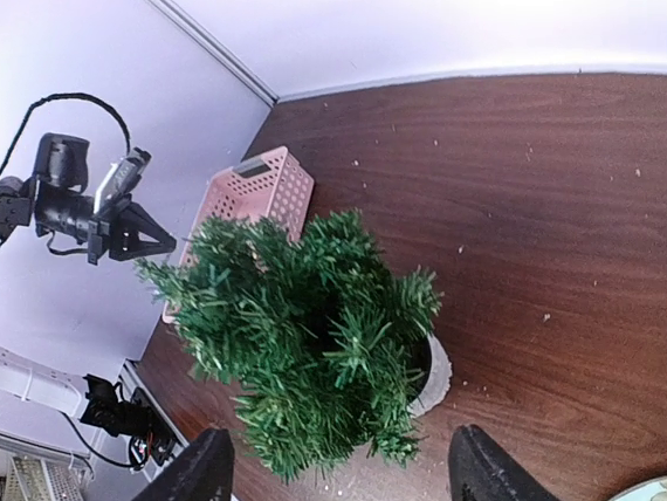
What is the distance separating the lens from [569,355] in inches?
12.40

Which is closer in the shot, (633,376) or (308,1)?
(633,376)

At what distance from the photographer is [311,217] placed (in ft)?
2.062

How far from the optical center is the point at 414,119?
0.583 metres

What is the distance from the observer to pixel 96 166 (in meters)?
0.704

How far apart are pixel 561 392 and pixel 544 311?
0.082m

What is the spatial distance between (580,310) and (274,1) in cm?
68.1

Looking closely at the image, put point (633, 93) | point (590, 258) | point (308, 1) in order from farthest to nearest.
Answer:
1. point (308, 1)
2. point (633, 93)
3. point (590, 258)

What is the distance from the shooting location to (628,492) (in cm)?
21.3

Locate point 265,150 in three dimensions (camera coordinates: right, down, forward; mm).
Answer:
(-147, -214, 827)

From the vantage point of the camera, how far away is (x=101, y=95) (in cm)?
67.8

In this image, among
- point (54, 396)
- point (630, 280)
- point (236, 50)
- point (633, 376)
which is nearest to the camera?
point (633, 376)

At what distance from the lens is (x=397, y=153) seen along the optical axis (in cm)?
57.4

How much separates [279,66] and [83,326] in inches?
28.31

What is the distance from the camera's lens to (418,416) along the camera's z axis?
377mm

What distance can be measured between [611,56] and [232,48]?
771 millimetres

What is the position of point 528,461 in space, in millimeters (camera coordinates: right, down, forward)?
(175, 192, 294)

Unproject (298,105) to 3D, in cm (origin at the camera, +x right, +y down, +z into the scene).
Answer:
(-7.6, -31.5, 82.7)

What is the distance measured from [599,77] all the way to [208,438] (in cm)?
56.6

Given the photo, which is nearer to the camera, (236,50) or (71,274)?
(71,274)

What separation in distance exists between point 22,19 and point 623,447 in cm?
109.0

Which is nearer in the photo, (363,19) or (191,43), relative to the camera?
(363,19)

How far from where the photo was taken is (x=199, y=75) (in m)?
0.820
